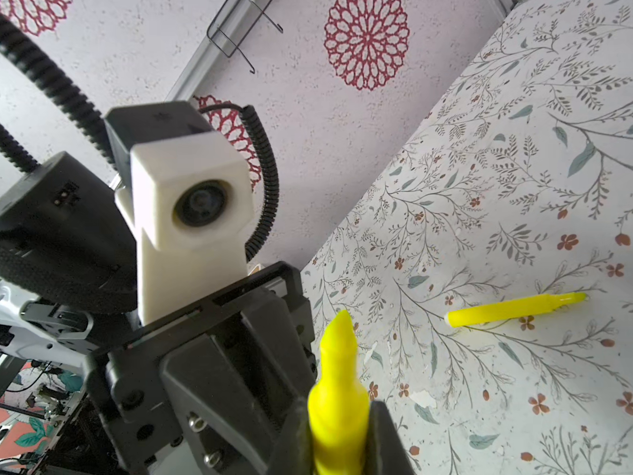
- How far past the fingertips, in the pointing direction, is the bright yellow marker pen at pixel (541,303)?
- 162 mm
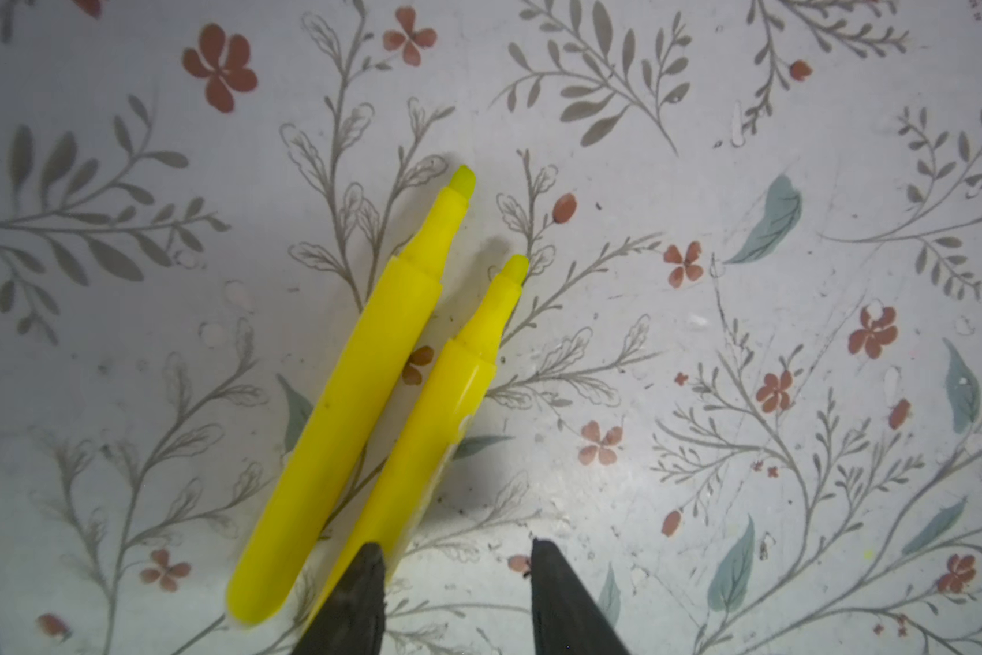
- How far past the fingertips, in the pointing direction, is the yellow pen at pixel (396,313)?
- 22 mm
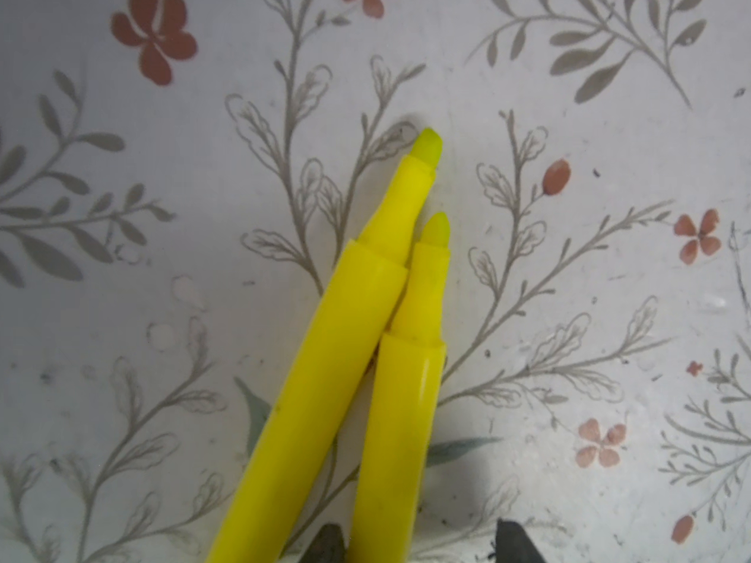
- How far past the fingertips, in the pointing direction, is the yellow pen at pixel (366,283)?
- 13 mm
